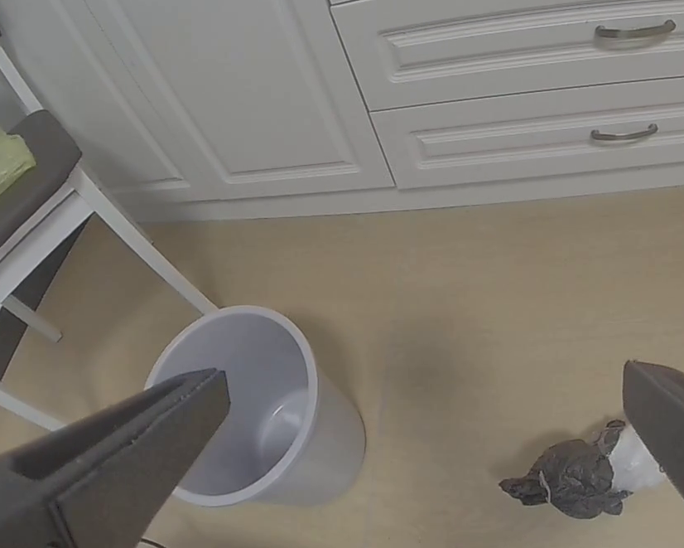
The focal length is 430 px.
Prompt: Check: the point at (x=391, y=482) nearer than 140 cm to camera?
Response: Yes.

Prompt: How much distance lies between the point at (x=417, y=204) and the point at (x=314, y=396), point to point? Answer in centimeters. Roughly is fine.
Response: 49 cm.

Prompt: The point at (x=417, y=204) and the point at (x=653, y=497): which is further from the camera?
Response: The point at (x=417, y=204).

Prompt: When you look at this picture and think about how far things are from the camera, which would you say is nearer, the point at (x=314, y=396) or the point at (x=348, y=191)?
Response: The point at (x=314, y=396).

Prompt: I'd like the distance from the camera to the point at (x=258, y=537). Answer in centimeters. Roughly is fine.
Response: 62 cm.

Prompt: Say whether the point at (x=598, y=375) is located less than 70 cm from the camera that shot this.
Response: Yes.

